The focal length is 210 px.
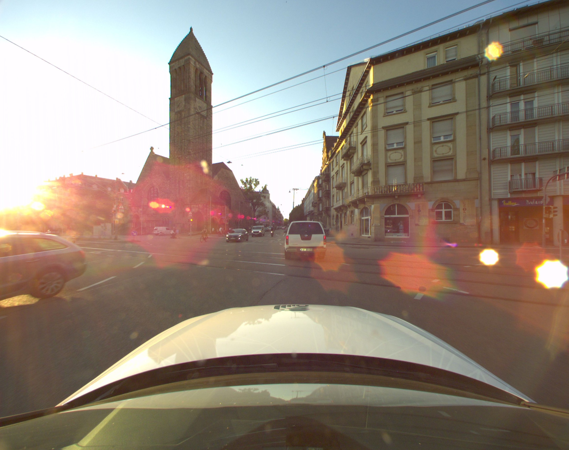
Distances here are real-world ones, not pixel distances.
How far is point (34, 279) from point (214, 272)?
3.98 metres

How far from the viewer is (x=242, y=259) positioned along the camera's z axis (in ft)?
33.0

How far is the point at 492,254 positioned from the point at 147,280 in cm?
1678

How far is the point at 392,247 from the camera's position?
17718 mm

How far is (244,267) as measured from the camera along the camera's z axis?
8.18m

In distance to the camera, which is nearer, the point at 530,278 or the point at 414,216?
the point at 530,278

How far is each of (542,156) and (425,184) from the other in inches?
320

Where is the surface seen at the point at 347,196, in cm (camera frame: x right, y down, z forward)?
(883, -401, 3186)

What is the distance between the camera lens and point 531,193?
17.2 m

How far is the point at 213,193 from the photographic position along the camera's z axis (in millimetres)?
51069

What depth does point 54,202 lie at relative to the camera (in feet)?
252

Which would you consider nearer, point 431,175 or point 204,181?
point 431,175

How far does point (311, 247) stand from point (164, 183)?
5423cm

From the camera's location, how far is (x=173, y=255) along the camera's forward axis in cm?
1185

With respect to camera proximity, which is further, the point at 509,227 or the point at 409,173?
the point at 509,227

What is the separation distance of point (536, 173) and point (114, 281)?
27.8 metres

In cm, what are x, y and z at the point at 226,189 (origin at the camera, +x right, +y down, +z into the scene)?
(-1818, -993, 6266)

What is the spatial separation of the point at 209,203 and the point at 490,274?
47241mm

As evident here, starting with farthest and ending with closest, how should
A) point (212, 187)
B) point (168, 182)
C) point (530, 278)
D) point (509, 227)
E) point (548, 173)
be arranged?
point (212, 187), point (168, 182), point (509, 227), point (548, 173), point (530, 278)

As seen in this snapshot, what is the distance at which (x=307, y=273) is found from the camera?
277 inches

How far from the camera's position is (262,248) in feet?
51.5

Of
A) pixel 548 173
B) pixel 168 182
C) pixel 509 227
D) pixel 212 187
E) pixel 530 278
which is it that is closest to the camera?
pixel 530 278

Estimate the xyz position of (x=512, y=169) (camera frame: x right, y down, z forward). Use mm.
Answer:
(18634, -4460, 17682)
